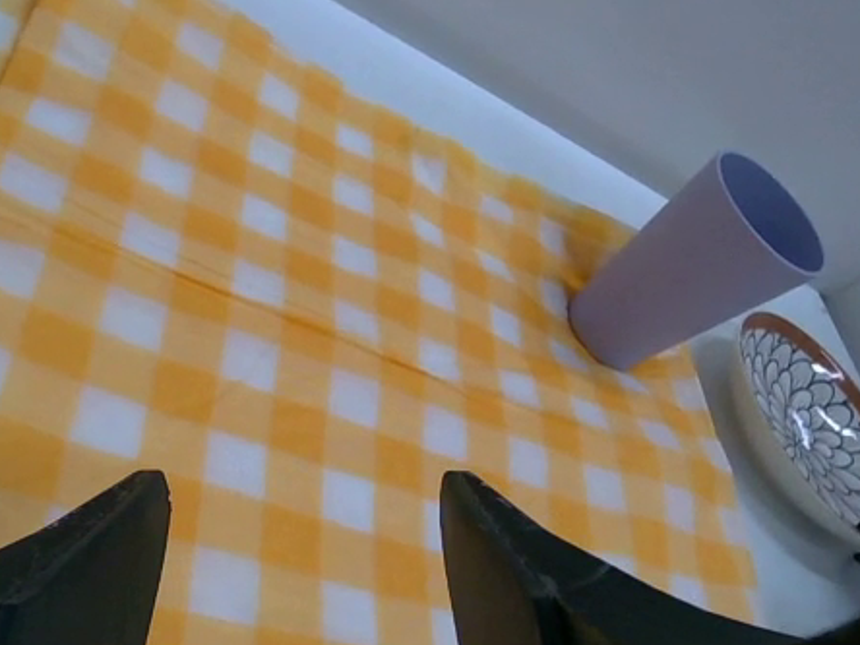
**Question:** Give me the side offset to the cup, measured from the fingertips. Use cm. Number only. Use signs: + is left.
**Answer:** -21.1

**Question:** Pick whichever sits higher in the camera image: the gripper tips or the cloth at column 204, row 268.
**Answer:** the cloth at column 204, row 268

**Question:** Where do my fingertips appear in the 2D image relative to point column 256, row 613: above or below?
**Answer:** above

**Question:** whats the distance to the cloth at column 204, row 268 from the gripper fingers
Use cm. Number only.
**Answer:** 21.1

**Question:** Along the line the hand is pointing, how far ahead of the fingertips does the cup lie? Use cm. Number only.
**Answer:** 23.3

